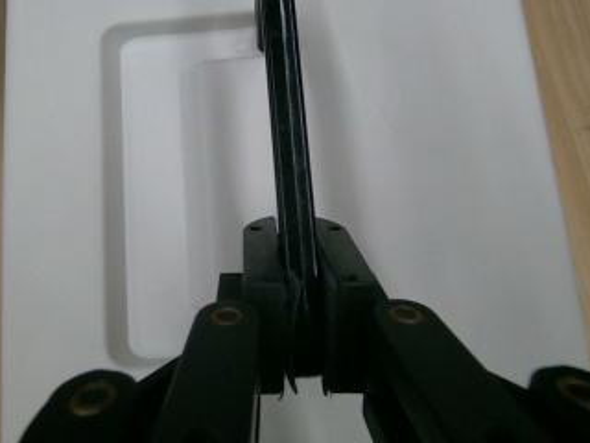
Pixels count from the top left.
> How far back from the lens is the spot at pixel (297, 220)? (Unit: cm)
Depth: 8.8 cm.
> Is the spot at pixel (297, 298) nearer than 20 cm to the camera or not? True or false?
True
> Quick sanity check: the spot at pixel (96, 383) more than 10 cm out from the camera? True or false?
False
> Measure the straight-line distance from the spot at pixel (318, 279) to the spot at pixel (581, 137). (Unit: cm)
It's about 29.0 cm.
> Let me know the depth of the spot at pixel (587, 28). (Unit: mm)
About 305 mm from the camera.
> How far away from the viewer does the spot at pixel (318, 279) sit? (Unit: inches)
That's 3.4 in.
